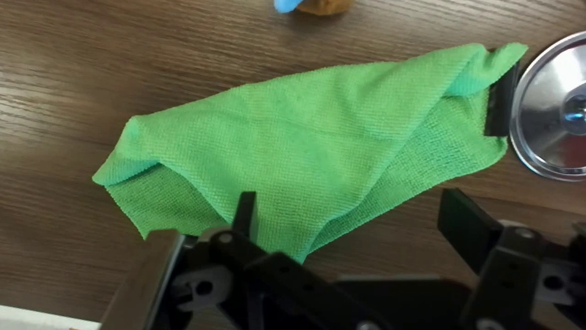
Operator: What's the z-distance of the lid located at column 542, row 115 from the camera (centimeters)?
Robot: 23.0 cm
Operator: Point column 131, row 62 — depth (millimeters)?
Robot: 233 mm
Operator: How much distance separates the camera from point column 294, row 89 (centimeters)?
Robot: 22.1 cm
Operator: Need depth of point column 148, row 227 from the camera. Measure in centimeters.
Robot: 24.4 cm
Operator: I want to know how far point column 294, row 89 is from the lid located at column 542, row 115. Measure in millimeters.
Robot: 170 mm
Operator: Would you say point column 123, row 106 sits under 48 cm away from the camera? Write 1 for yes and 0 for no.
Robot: 1
